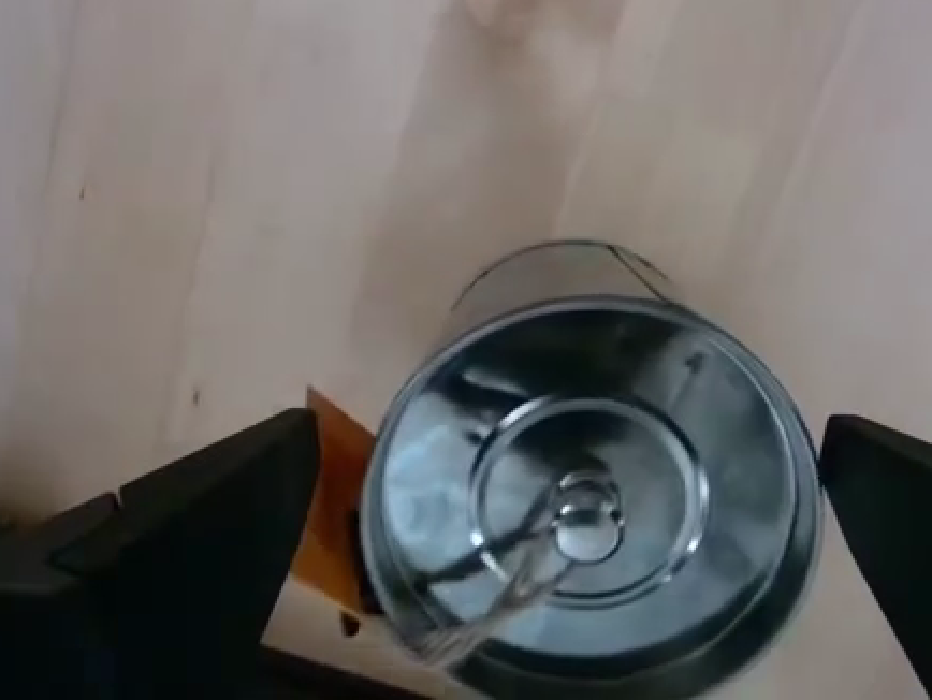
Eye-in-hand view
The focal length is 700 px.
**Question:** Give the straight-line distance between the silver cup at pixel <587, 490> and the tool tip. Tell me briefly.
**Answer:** Straight-line range from the fingertips to the silver cup at pixel <587, 490>: 1.0 cm.

